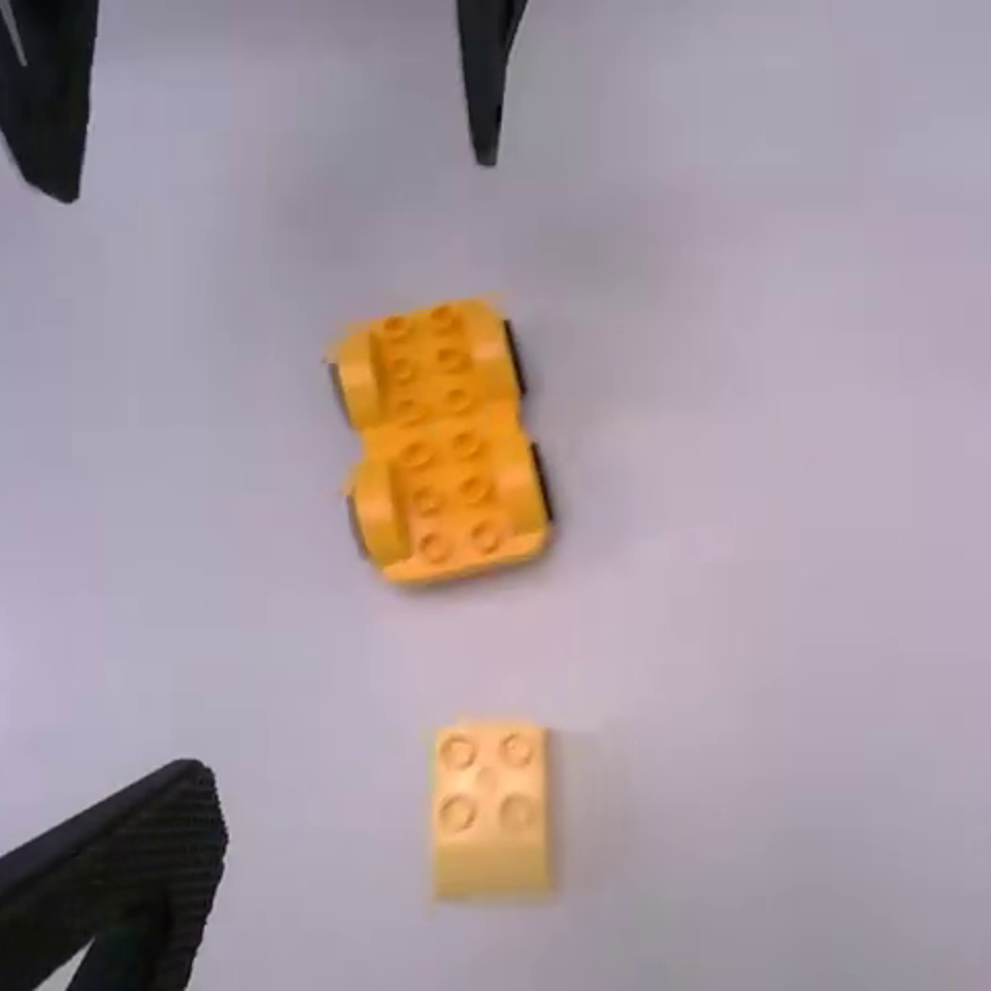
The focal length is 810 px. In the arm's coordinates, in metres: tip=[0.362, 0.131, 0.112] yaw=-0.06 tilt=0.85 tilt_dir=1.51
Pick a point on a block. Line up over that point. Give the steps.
Block: at (492, 812)
Going straight down, the gripper lands at: (613, 824)
Gap right in the picture ≈ -0.033 m
Gap up in the picture ≈ 0.003 m
Picture right, in the arm's axes = (cos(yaw), sin(yaw)) = (cos(-0.06), sin(-0.06)) = (0.998, -0.060)
Picture up, in the arm's axes = (-sin(yaw), cos(yaw)) = (0.060, 0.998)
Move = gap right · picture right + gap up · picture up = -0.033 · (0.998, -0.060) + 0.003 · (0.060, 0.998) = (-0.033, 0.005) m
Target = tip + move = (0.362, 0.131) + (-0.033, 0.005) = (0.329, 0.136) m
Distance to move = √((-0.033)² + 0.005²) = 0.033 m
Already lined up (within 0.02 m)? 0.033 ≥ 0.02, so no
